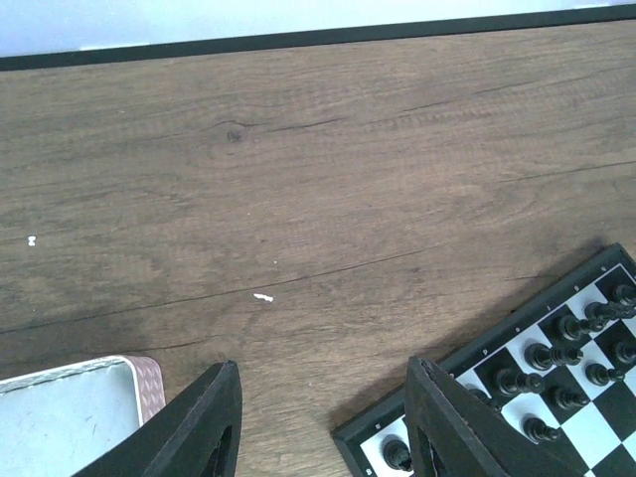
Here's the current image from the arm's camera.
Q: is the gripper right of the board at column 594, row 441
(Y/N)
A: N.
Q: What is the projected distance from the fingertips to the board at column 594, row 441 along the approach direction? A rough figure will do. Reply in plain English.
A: 4 inches or so.
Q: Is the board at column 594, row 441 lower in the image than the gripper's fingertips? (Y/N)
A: Y.
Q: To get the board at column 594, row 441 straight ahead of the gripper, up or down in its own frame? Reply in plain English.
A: You'd move down.
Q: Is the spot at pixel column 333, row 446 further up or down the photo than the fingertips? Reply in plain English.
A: The spot at pixel column 333, row 446 is further down in the photo.
